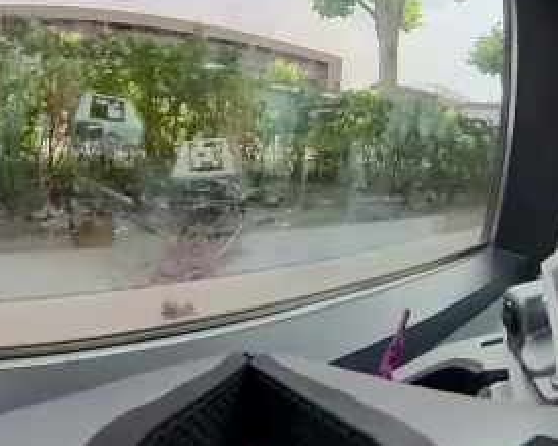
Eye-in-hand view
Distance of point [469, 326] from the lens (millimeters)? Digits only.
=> 368
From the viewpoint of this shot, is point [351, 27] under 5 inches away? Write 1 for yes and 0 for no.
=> 0
